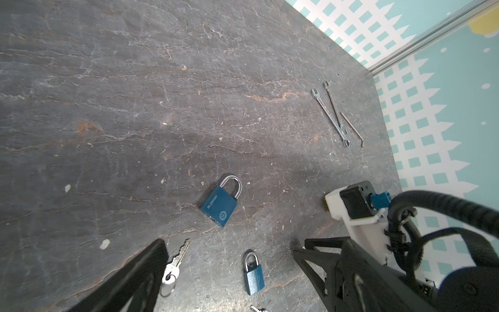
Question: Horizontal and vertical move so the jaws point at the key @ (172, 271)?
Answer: 3.3 inches left; 4.1 inches down

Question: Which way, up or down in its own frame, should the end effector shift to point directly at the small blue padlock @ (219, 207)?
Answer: down

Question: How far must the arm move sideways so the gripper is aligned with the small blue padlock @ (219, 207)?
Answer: 1.6 inches left

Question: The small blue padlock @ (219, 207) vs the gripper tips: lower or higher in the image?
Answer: higher

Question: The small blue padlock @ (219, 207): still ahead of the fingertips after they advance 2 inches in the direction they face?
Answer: yes

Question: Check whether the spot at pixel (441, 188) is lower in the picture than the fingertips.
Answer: no

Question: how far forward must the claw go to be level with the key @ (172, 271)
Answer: 2.1 inches

